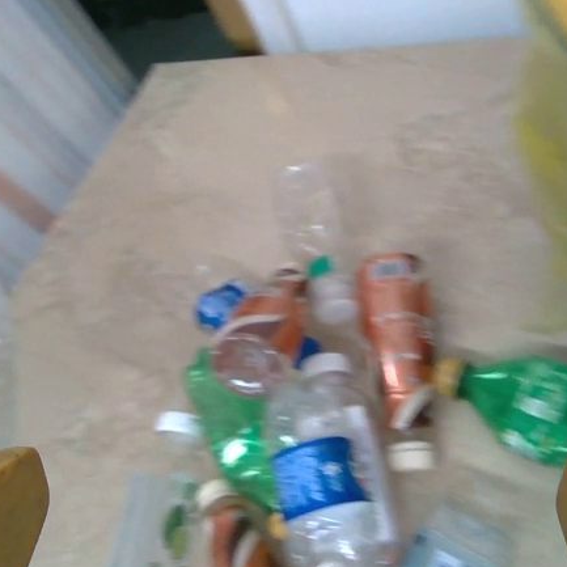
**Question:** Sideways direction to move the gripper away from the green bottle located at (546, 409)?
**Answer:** left

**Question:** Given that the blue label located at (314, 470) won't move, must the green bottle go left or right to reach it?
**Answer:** left

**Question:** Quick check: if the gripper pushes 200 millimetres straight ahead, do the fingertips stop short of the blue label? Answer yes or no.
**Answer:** no

